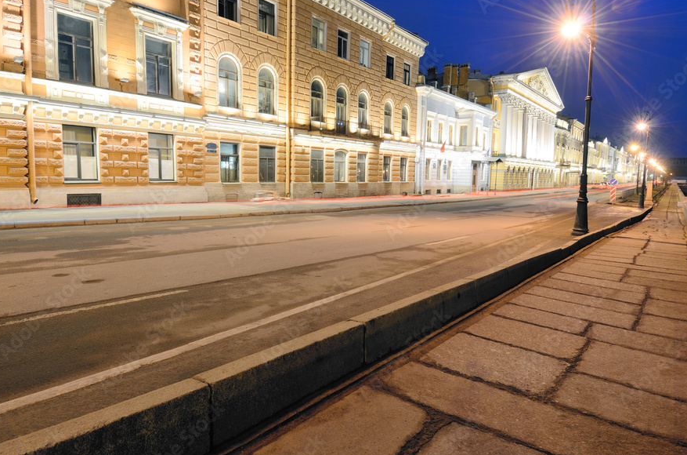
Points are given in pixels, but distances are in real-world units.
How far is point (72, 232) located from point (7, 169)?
6.81 m

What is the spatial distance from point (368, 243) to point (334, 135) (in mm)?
17440

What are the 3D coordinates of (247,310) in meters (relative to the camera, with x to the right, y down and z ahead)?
(-1.17, 1.01, 5.04)

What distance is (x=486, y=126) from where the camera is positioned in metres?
46.4

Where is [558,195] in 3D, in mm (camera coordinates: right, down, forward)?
(24081, -3584, 45775)

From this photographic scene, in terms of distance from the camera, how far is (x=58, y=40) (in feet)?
51.7

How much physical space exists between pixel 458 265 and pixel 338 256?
7.85ft

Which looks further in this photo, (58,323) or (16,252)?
(16,252)

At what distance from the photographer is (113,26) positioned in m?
16.9

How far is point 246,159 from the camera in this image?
22108mm

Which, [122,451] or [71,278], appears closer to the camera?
[122,451]

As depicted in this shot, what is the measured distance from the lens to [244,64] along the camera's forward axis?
21.7 m

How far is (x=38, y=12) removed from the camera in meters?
15.1

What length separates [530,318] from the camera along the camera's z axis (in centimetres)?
522

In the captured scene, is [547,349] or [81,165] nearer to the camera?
[547,349]

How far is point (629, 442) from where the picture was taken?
2794 mm

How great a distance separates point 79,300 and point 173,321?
1583mm

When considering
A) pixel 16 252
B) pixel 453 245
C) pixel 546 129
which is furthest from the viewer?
pixel 546 129

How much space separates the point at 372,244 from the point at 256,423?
732cm

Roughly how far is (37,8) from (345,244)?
1525cm

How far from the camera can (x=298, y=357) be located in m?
3.16

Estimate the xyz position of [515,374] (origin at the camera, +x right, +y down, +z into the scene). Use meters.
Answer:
(1.55, 1.32, 3.72)

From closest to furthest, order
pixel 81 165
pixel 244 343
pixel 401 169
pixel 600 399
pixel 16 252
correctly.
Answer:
pixel 600 399 < pixel 244 343 < pixel 16 252 < pixel 81 165 < pixel 401 169
